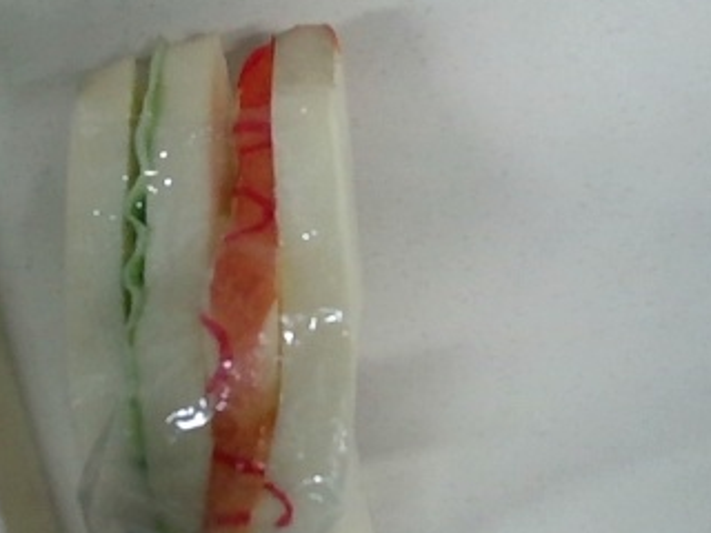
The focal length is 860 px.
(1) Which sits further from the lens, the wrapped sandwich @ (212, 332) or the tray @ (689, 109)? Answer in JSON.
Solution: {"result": "tray"}
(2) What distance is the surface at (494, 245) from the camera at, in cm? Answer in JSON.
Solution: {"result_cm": 20.1}
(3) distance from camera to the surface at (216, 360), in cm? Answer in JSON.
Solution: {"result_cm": 12.2}
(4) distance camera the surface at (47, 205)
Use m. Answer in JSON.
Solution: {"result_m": 0.186}
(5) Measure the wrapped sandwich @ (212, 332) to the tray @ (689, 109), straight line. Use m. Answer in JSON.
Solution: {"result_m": 0.125}
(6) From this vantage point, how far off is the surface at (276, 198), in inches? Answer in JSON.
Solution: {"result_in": 5.3}
